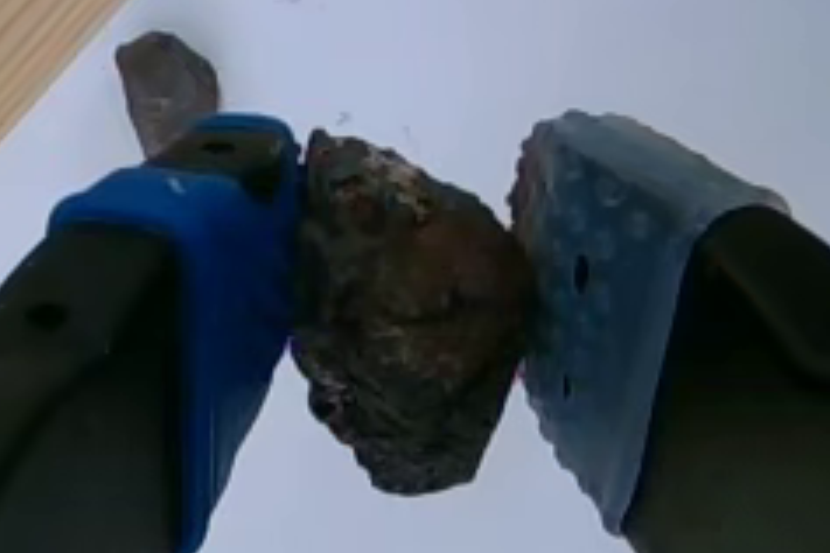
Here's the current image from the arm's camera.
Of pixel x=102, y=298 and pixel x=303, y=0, pixel x=303, y=0 is lower.
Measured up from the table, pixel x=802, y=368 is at 0.166 metres.
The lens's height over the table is 0.266 metres.
